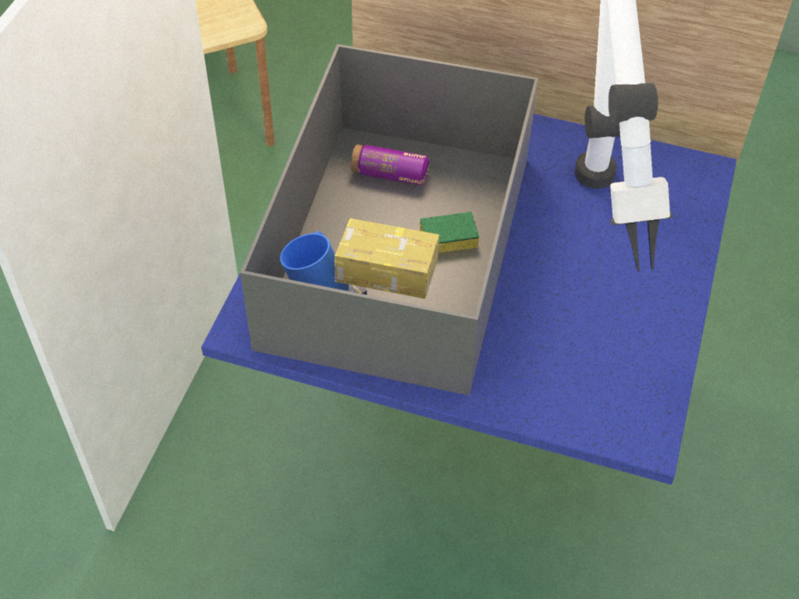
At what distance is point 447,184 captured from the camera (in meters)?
2.350

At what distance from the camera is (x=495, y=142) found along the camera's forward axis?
2.376 m

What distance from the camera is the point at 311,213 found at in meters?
2.297

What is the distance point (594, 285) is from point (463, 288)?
0.247m

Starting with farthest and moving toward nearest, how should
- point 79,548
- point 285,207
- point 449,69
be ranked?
point 79,548 > point 449,69 > point 285,207

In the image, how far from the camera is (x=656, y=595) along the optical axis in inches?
109.85

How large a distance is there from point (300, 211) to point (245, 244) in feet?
4.150

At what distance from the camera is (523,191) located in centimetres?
234.5

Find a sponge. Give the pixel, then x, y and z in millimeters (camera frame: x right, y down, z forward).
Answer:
(452, 231), at (102, -131, 2228)

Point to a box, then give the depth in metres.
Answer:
(386,258), 1.960 metres

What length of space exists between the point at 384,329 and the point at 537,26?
2.721 feet

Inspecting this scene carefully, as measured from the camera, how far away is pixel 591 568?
2831mm

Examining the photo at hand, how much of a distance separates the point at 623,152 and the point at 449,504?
1.264m

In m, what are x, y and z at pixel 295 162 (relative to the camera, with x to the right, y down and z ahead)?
(-0.190, -0.249, 2.115)

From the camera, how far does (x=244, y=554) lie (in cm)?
284.4

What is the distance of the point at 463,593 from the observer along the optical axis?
278.7 cm

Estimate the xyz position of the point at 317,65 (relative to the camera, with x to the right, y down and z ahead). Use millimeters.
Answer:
(-281, -799, 3962)

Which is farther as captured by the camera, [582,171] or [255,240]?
[582,171]

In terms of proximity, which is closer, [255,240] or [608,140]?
[255,240]
